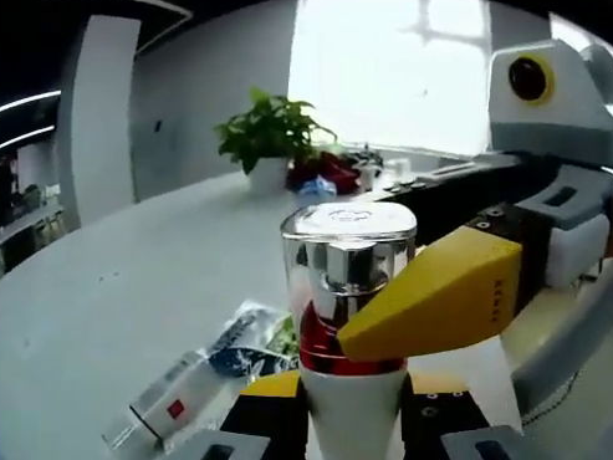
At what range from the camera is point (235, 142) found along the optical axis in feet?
2.718

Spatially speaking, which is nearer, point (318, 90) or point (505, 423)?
point (505, 423)

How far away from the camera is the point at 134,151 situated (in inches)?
104.50

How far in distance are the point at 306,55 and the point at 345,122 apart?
73.5cm

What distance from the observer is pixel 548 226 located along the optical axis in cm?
5.1

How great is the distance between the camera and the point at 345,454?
0.266 feet

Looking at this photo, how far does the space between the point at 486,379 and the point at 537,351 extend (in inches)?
2.39

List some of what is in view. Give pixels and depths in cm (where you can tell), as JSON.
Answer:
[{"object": "potted plant", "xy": [270, 133], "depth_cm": 76.0}, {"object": "boxed tube", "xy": [170, 400], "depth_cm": 15.4}, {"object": "white bottle", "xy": [351, 407], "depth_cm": 7.6}, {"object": "white table", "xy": [108, 289]}]

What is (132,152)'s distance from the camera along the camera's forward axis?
258.7cm

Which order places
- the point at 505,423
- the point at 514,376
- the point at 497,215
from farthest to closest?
the point at 514,376 → the point at 505,423 → the point at 497,215

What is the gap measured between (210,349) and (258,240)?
29.3cm

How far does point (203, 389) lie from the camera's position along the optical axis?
0.180 meters

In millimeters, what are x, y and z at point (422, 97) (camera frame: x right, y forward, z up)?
(868, 1769, 1087)

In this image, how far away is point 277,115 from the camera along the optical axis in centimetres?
82.0

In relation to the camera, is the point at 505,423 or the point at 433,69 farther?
the point at 433,69

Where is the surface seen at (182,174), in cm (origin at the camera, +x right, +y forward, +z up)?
(-137.5, 263.1, 62.7)

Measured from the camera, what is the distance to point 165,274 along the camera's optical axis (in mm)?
390

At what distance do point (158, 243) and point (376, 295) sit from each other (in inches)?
22.48
